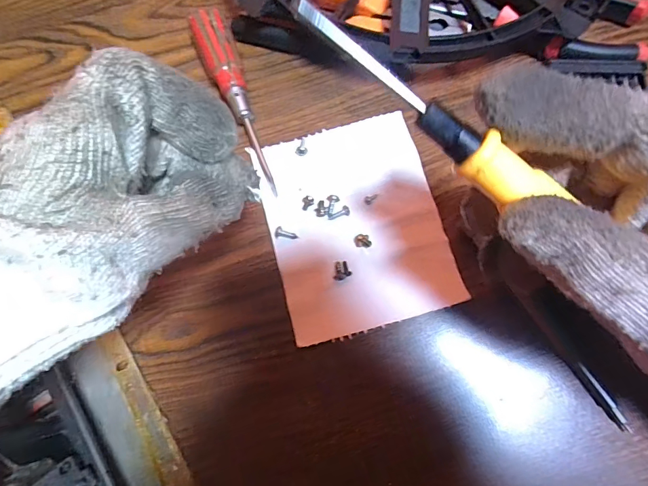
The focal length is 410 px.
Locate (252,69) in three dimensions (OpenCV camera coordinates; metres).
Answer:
(-0.050, -0.121, 0.284)

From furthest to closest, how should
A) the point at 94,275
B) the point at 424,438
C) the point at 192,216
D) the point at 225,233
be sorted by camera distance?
the point at 225,233
the point at 424,438
the point at 192,216
the point at 94,275

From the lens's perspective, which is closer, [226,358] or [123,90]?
[123,90]

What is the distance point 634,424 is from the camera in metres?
0.22

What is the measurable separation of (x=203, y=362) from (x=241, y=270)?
0.06m

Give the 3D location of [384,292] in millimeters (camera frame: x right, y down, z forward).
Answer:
(36, 30, 242)

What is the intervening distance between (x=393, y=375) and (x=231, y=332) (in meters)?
0.10

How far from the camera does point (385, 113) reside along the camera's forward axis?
27.1 cm

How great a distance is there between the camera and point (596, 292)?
0.13 m

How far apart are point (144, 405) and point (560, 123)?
0.810ft

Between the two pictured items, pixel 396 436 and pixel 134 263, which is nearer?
pixel 134 263

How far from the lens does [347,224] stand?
10.06 inches

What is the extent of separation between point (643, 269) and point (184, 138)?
0.17 m

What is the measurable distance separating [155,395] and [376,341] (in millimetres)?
133

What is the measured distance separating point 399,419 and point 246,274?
0.12 m

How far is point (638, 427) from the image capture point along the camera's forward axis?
218 millimetres

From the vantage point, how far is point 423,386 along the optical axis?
0.24 m

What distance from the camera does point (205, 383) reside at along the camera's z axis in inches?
9.47

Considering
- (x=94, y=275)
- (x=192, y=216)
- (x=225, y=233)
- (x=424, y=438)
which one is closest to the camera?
(x=94, y=275)

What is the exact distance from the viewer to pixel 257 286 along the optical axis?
25.1 cm

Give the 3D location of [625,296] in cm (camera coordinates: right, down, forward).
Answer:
(9.5, 1.7, 12.7)

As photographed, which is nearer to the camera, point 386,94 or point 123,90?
point 123,90

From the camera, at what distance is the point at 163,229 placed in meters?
0.15
